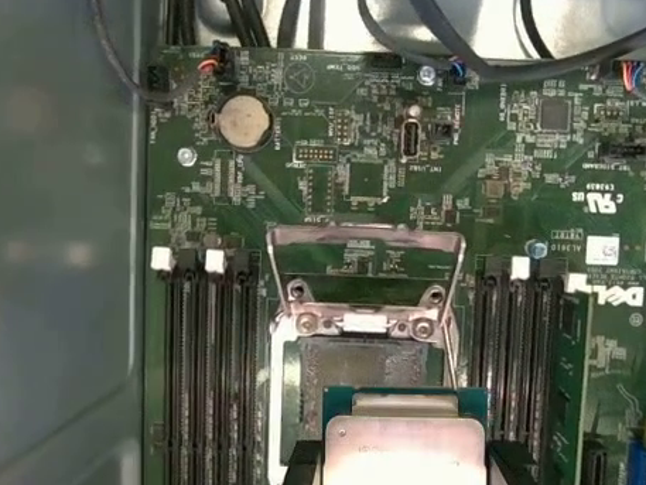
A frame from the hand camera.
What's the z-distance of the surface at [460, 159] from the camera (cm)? about 22.1cm
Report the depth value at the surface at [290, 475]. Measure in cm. about 13.1cm
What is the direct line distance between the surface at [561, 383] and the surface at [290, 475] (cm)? about 12.6cm
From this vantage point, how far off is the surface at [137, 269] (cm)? about 23.1cm
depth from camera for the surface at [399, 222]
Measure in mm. about 225mm
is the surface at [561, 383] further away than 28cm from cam no
